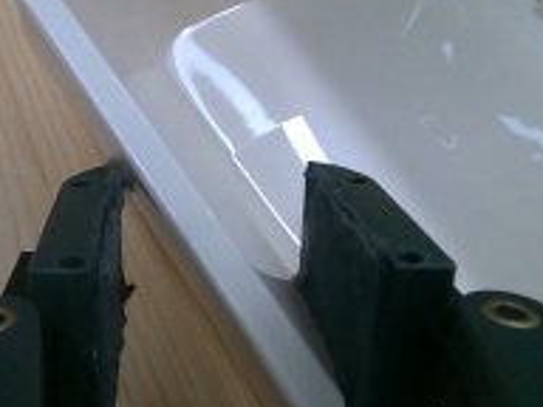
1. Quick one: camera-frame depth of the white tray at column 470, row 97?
~0.190 m
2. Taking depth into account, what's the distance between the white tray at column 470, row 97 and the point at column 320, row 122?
~0.047 m
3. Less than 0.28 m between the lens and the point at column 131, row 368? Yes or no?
yes
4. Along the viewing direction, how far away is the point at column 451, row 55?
~0.195 m
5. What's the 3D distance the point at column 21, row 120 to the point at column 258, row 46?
~0.072 m
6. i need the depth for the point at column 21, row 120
~0.151 m
